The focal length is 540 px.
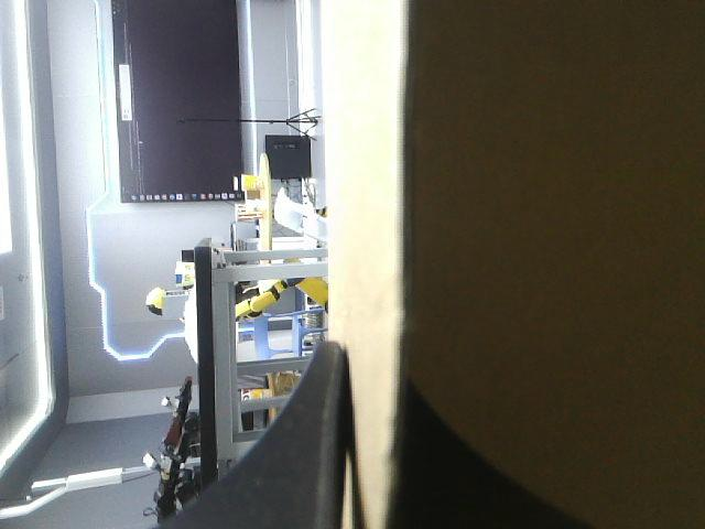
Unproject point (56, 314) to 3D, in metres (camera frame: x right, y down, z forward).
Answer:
(-2.319, 0.617, 4.382)

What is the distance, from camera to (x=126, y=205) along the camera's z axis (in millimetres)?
4362

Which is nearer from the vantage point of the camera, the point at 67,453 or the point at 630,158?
the point at 630,158

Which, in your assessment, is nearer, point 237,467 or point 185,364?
point 237,467

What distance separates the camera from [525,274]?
8.0 cm

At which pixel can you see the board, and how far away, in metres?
(551, 277), 0.080 metres

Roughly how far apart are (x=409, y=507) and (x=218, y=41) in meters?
4.721

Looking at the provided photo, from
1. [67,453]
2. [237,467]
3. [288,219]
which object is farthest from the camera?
[67,453]

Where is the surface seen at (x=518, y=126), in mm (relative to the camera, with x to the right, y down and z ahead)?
(24, -16, 77)

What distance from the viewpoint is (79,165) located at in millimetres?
4298

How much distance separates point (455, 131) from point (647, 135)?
26 mm

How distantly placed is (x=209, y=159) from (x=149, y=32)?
105.1cm

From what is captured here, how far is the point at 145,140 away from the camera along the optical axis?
4.286 metres

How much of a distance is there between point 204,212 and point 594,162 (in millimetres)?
4581

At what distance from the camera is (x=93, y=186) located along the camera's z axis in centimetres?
432.6

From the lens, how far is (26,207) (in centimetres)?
413.5

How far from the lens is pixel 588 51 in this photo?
0.247ft

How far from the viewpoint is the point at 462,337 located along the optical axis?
0.082 metres
